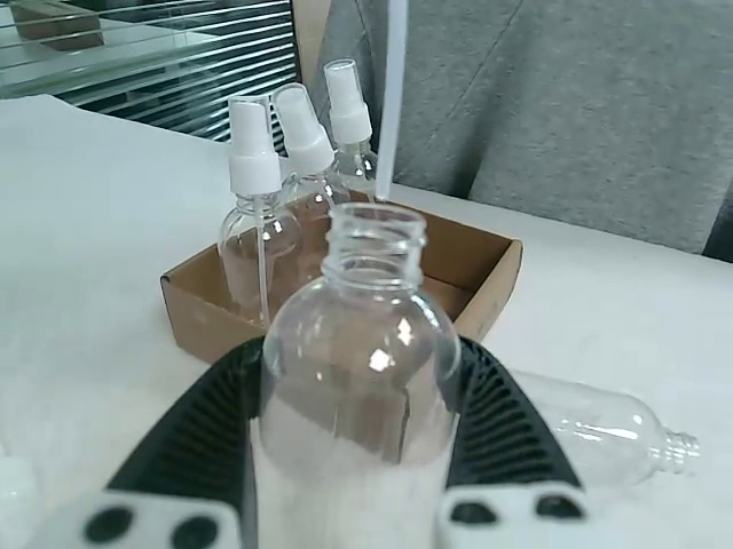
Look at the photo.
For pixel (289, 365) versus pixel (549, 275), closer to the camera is pixel (289, 365).
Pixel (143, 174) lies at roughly 51.4 centimetres from the camera.
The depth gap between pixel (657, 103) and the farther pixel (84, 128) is 25.0 centimetres.
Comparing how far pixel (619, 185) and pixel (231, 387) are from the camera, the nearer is pixel (231, 387).
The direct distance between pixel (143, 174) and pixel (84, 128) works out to 15.8 centimetres.
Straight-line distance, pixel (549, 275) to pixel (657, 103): 13.7 centimetres.
